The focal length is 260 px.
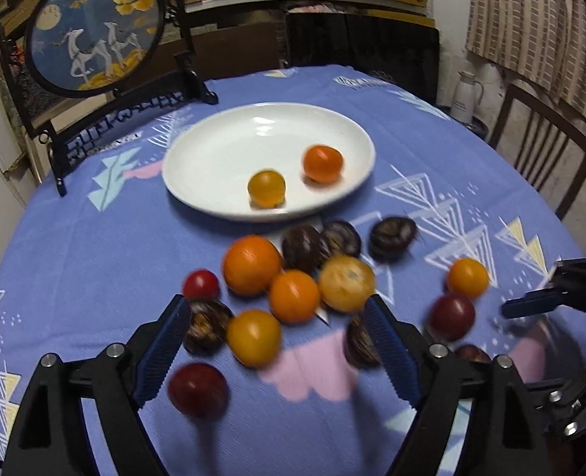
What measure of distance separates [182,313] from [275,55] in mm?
1317

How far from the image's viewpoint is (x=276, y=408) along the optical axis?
0.14m

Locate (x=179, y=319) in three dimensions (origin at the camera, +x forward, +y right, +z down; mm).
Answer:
(97, -47, 35)

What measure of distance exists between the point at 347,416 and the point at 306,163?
23.1 cm

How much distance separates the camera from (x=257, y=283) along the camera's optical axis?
176mm

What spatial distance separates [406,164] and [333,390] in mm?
283

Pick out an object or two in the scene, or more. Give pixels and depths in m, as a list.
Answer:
- white plate (205, 161): 0.315 m
- small yellow fruit (267, 187): 0.233 m
- orange fruit (322, 164): 0.251 m
- blue-clothed counter (71, 257): 0.227 m

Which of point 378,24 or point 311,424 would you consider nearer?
point 311,424

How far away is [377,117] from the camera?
0.40 meters

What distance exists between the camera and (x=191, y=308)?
16.2cm

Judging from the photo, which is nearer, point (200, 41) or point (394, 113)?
point (394, 113)

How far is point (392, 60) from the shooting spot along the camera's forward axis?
4.581ft

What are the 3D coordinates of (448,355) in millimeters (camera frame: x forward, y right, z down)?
(69, 53, 40)

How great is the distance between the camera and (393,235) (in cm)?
20.1

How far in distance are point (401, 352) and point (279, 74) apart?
725 millimetres

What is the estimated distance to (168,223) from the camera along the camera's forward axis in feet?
0.84

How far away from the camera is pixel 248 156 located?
0.32 meters

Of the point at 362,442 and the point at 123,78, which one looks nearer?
the point at 362,442
